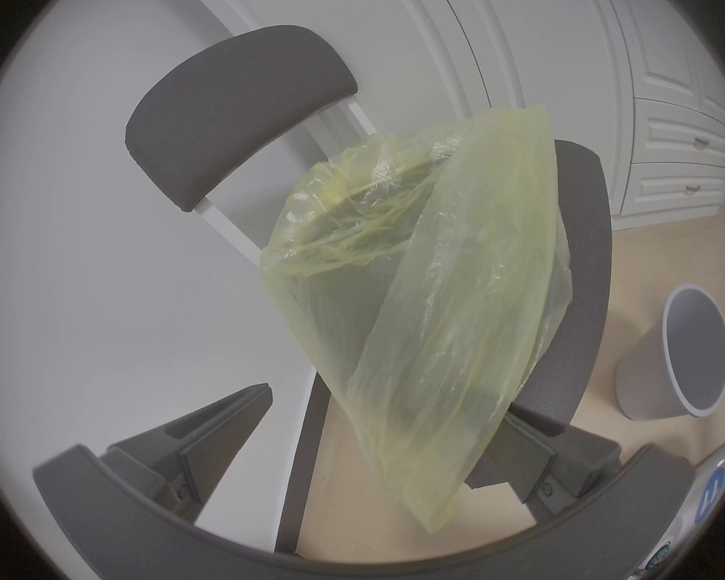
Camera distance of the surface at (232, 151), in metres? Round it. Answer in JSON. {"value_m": 0.22}
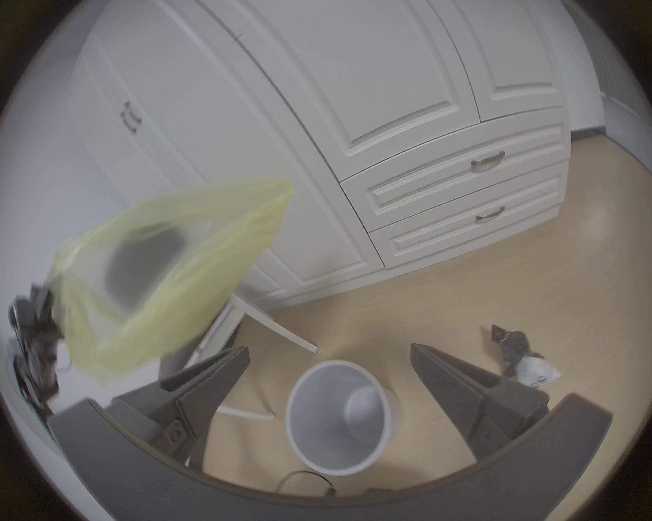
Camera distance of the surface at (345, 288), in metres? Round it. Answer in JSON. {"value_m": 0.76}
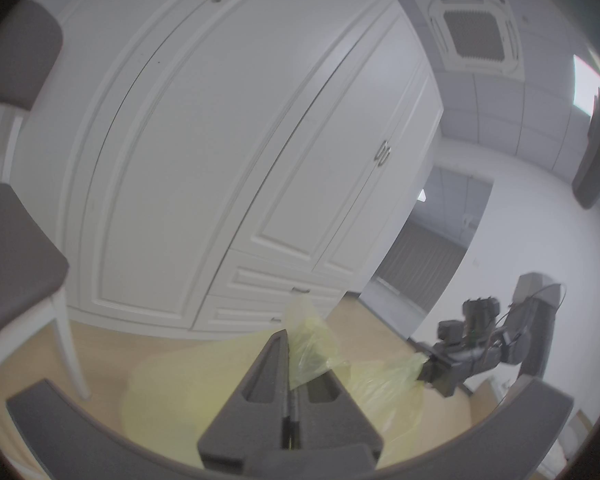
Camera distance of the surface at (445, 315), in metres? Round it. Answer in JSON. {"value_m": 1.72}
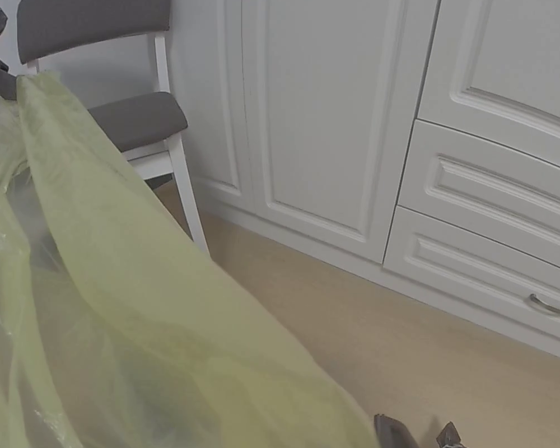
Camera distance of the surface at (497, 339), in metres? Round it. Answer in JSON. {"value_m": 0.54}
